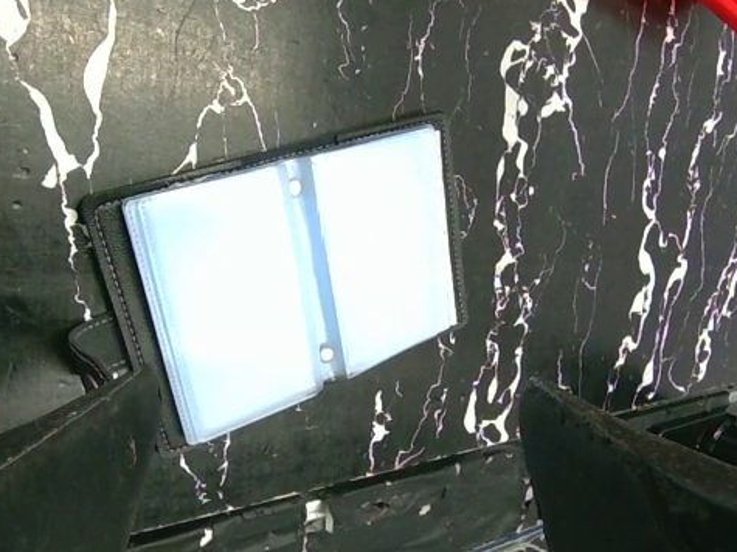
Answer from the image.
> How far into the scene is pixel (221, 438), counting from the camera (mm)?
244 mm
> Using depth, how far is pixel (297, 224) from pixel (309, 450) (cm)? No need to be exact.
11 cm
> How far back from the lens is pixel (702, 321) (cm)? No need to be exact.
47 cm
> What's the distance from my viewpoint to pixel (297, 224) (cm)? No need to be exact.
23 cm
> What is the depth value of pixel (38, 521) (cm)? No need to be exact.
9 cm
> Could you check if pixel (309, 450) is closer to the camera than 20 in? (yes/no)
Yes
